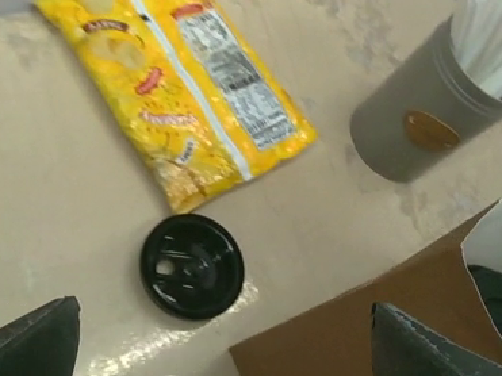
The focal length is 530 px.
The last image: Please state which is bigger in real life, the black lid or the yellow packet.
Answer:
the yellow packet
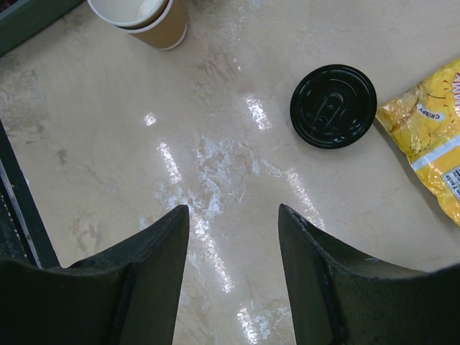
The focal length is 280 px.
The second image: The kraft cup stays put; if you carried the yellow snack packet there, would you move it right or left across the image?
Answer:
left
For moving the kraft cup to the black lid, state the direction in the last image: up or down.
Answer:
down
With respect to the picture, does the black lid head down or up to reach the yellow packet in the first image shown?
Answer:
up
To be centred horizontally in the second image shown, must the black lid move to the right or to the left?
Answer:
left
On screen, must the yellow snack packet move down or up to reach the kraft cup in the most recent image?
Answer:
up
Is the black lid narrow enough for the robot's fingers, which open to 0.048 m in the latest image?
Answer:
no
